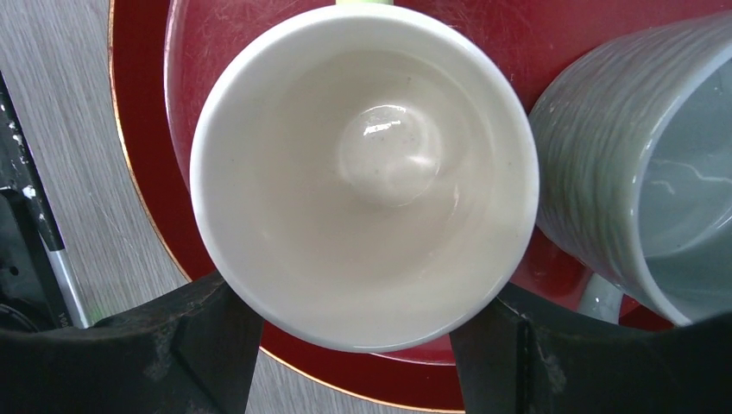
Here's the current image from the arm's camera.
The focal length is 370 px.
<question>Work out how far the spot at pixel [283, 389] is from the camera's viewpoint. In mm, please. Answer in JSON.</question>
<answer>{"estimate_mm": 233}</answer>
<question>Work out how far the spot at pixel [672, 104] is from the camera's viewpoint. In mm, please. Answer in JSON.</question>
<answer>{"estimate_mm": 88}</answer>
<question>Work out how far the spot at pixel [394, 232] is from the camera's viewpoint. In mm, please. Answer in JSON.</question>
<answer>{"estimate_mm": 120}</answer>
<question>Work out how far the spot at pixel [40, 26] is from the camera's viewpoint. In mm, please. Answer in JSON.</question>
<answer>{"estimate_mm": 198}</answer>
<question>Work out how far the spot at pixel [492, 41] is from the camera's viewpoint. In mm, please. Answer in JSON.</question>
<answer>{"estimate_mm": 166}</answer>
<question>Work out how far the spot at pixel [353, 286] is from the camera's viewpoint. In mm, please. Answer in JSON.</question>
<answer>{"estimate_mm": 107}</answer>
